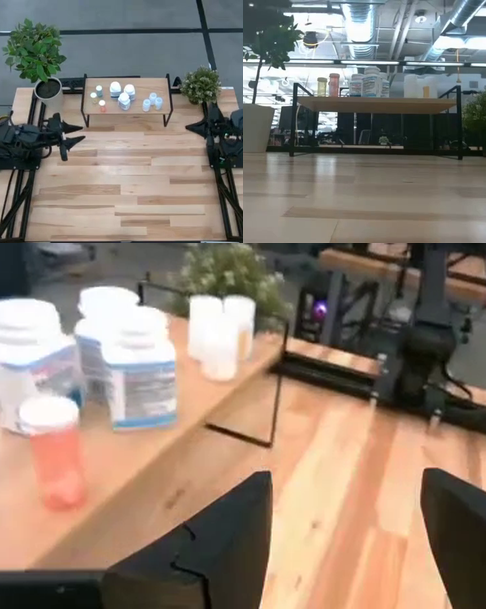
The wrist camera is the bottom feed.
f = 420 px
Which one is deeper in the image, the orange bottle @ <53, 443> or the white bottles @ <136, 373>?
the white bottles
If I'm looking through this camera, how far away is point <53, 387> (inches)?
about 12.2 inches
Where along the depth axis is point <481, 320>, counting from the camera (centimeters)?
about 425.3 centimeters
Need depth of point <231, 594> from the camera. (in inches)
about 2.8 inches
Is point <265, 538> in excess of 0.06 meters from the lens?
yes
